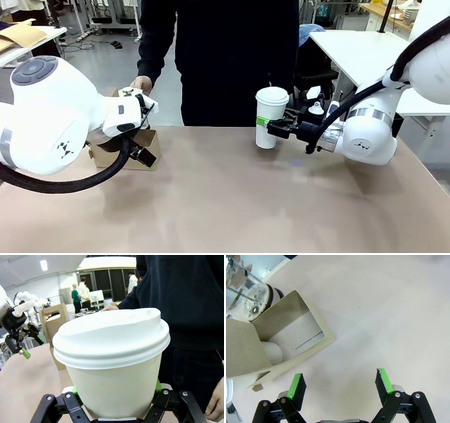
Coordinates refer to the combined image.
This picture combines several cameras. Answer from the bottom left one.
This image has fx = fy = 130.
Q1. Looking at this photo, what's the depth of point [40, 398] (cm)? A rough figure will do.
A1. 30cm

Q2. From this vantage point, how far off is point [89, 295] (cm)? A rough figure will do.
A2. 424cm

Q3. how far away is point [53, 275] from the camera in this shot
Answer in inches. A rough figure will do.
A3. 200in

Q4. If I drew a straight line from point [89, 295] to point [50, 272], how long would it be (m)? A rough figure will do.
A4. 2.44m

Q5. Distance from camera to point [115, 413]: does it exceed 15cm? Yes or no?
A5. no

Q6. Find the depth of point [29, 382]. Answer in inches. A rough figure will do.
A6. 15in

